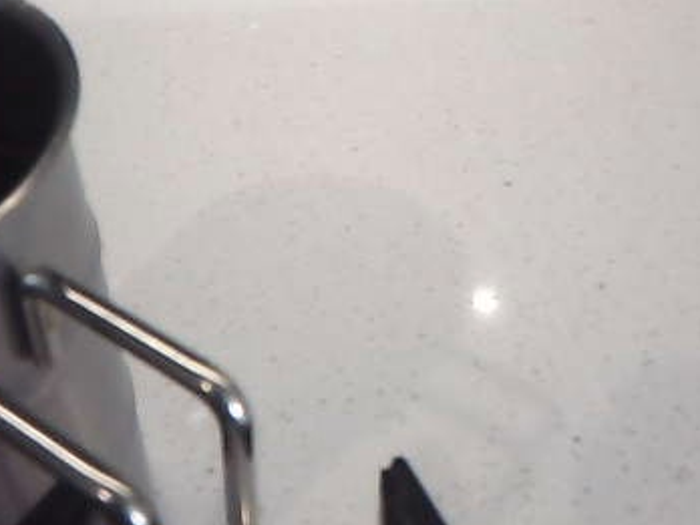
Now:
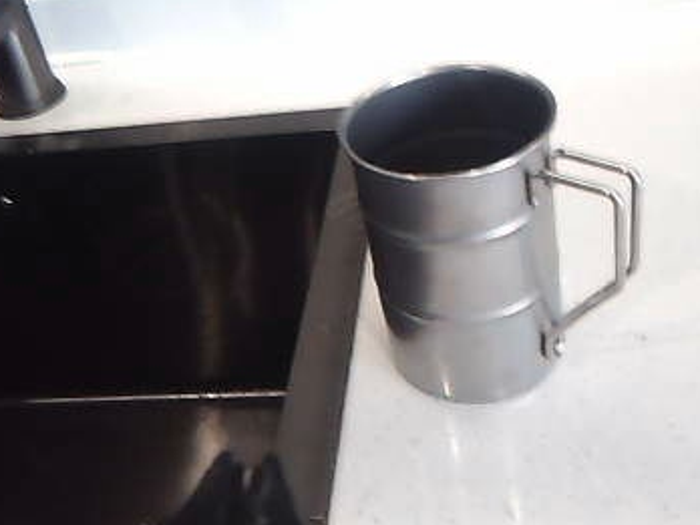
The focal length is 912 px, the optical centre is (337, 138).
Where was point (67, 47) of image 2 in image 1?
out of view
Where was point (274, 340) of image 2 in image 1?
out of view
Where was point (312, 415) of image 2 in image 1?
out of view
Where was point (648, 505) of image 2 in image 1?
out of view
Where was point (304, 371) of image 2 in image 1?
out of view
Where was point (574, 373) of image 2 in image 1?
out of view
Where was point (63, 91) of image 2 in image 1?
out of view
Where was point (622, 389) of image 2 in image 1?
out of view
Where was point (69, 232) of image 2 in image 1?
out of view
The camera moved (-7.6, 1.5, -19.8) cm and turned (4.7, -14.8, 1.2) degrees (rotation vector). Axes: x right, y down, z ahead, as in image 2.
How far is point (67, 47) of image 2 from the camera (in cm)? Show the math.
Same point in image 1: out of view, so can't triangulate
Estimated depth ≈ 66.7 cm
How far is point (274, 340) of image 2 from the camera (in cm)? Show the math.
Same point in image 1: out of view, so can't triangulate
Estimated depth ≈ 59.9 cm
